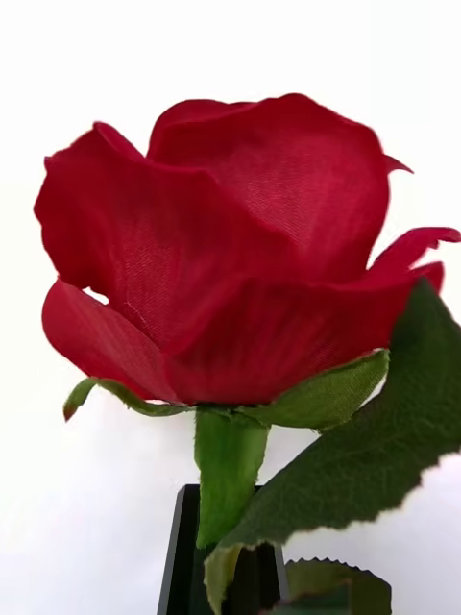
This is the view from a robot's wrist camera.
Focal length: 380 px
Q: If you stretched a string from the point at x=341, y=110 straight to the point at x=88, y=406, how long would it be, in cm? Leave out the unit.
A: 21.0
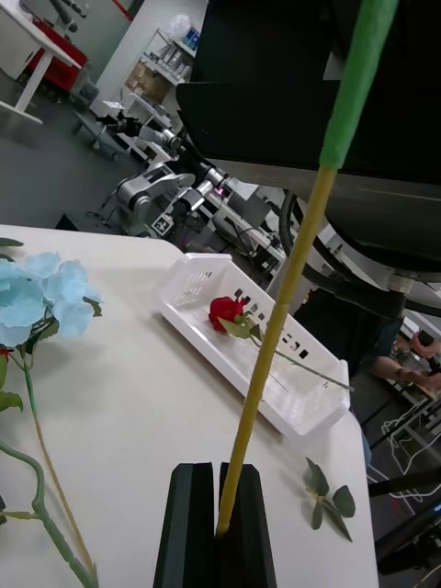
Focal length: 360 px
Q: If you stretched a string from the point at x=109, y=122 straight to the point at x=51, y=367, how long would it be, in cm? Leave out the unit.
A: 182.5
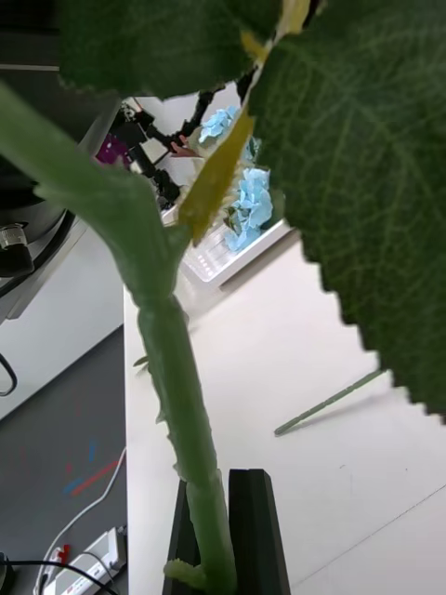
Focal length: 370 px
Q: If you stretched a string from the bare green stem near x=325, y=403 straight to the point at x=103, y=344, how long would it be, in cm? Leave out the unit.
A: 254.3
